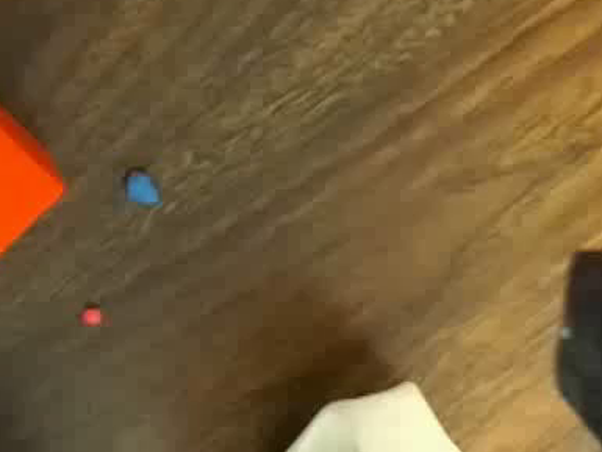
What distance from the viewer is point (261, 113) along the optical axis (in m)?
0.30

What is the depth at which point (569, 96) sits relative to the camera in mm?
325

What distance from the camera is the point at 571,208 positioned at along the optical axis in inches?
13.33

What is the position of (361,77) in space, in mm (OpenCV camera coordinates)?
(15, -38, 303)

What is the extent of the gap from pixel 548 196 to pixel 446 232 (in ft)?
0.10

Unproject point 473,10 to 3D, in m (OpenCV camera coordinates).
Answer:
(0.042, -0.055, 0.306)

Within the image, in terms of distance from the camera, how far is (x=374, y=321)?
13.09 inches

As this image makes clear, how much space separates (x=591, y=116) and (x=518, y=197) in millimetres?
29

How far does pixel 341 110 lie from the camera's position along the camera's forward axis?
12.00 inches

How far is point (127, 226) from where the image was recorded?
0.30 metres

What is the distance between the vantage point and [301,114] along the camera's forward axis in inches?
11.87

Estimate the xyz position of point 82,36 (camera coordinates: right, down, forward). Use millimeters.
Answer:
(-53, -46, 275)

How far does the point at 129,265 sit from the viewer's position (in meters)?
0.30

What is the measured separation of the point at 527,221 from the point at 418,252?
31 mm

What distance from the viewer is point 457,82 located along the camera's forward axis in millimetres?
312
